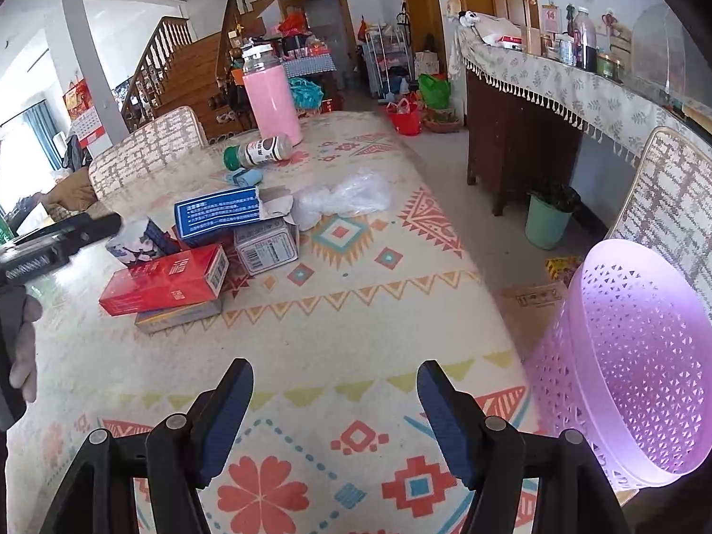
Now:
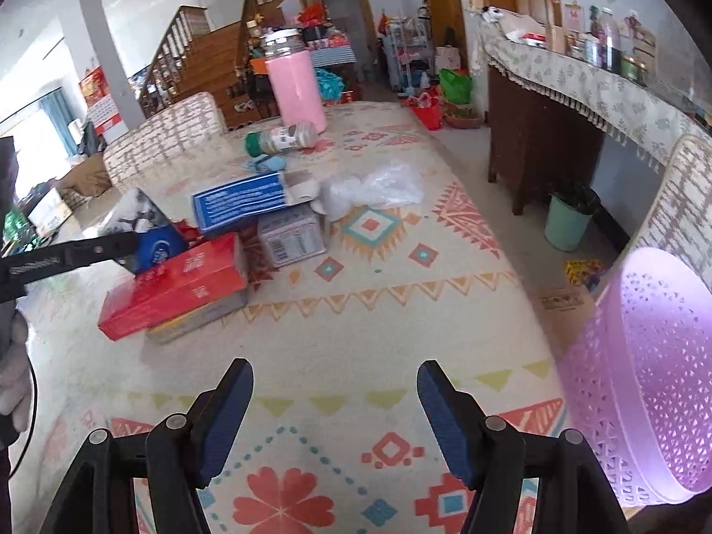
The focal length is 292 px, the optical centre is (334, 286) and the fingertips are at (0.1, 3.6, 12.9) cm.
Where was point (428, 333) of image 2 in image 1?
[392, 329]
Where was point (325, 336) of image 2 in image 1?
[297, 335]
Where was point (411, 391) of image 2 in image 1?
[377, 382]
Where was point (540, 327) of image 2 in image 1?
[502, 320]
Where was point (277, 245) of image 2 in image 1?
[252, 255]
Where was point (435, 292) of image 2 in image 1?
[399, 292]
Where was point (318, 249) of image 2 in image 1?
[290, 256]
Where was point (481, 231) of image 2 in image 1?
[445, 233]
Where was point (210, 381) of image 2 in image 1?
[198, 380]
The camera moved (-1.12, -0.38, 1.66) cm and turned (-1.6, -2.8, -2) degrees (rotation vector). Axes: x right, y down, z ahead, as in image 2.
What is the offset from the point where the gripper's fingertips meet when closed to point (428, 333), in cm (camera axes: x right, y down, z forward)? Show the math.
In image 1: (392, 329)
Lens distortion: too large to triangulate
Depth by eye: about 16.8 cm
Right of the camera: about 5.7 cm
Down from the camera: about 2.8 cm
Offset = (right, down, depth) - fingertips = (5.7, 2.8, 16.8) - (0.1, 3.6, 12.9) = (5.6, -0.8, 3.9) cm
Would the fingertips close on that exact spot? no
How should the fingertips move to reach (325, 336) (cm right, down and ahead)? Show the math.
In image 1: (297, 335)
Lens distortion: small
With the camera's turn undone = (297, 335) rotated by (1.6, 2.8, 2) degrees = (310, 325)
Shift in x = 310 - 325 = -15 px
Pixels from centre = 310 - 334 = -24 px
Depth = (focal length * move right - pixels from centre * move ahead) / shift = (292 * (-1.12) - (-24) * 1.66) / (-15) = (-327.04 - (-39.84)) / (-15) = -287.2 / (-15) = 19.1 cm
Right of the camera = (x - centre x) * depth / focal length = (325 - 334) * 19.1 / 292 = -0.6 cm
Down from the camera = (y - centre y) * depth / focal length = (336 - 286) * 19.1 / 292 = 3.3 cm
Offset = (right, down, depth) - fingertips = (-0.6, 3.3, 19.1) - (0.1, 3.6, 12.9) = (-0.7, -0.3, 6.2) cm
Would the fingertips close on that exact spot? no
